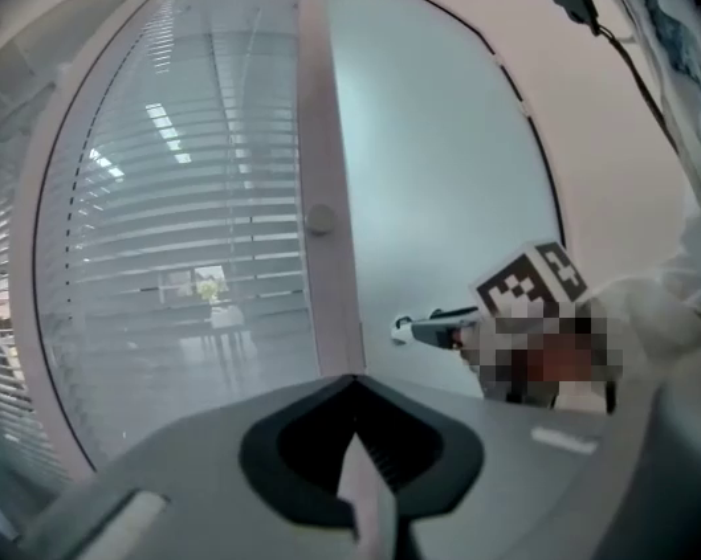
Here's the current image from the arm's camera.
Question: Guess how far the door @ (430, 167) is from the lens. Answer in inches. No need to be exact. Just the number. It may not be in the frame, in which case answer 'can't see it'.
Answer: 11

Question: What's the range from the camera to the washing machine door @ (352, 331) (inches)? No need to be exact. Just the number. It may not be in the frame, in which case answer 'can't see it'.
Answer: can't see it

